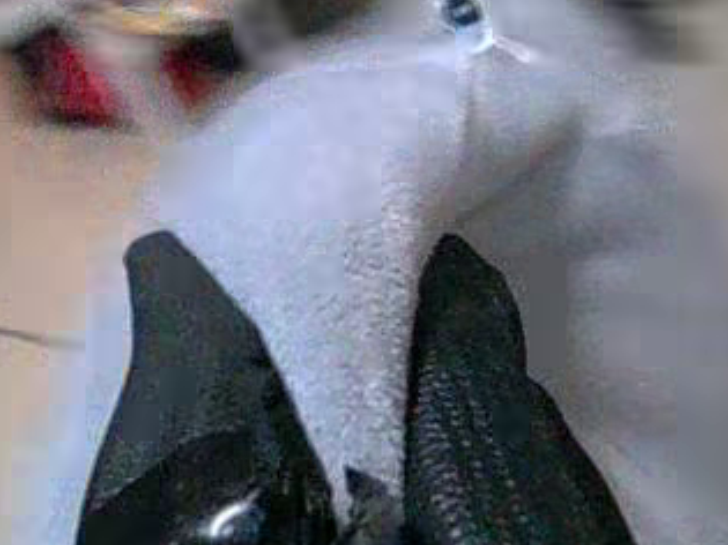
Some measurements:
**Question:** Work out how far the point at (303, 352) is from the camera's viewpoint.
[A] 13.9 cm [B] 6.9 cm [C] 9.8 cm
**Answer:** B

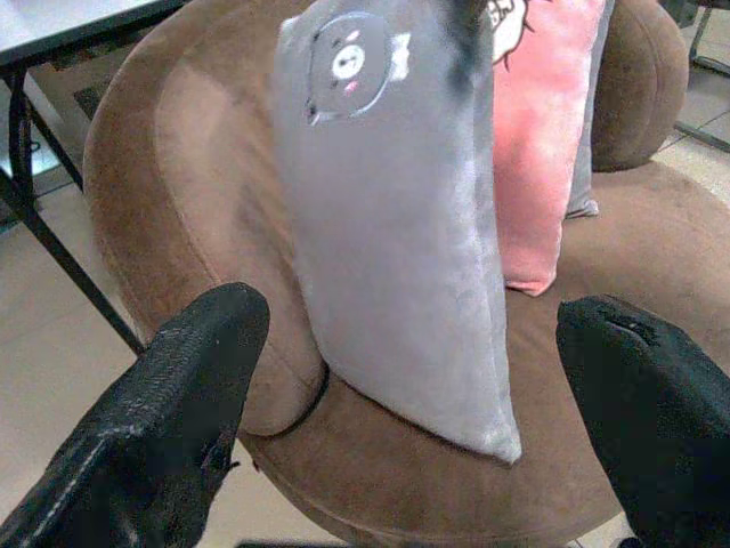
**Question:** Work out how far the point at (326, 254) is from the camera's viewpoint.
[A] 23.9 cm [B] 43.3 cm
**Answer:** B

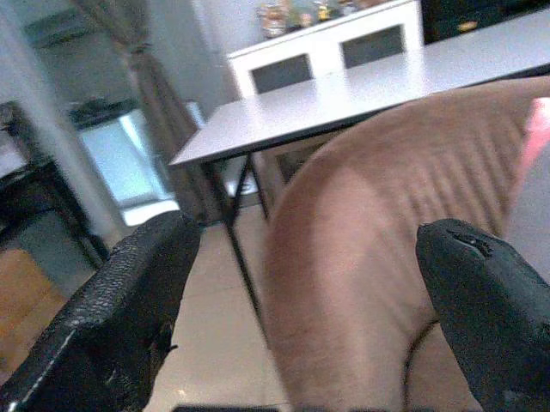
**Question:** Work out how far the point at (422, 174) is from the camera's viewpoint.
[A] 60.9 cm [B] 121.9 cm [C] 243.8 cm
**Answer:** A

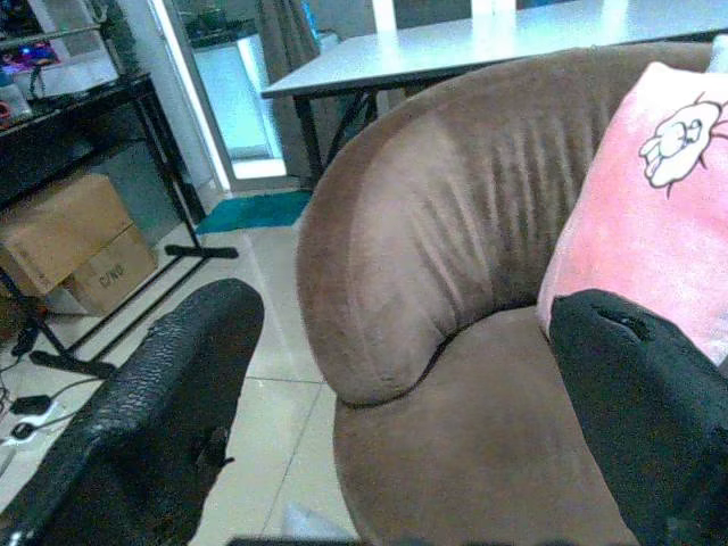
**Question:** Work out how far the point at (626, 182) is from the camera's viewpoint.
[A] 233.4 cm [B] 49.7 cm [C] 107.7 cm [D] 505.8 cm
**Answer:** B

